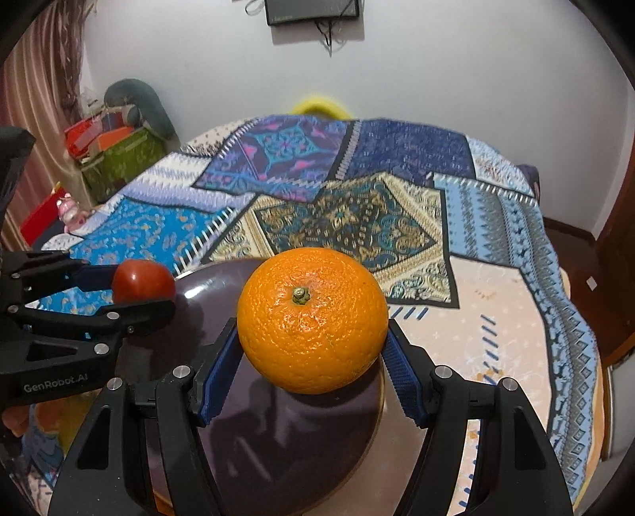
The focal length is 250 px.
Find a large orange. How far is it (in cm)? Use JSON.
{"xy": [312, 310], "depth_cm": 8.7}
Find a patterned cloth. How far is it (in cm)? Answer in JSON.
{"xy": [444, 221], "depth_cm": 24.6}
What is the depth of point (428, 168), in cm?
29.2
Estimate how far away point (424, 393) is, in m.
0.064
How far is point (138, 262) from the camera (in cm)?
13.3
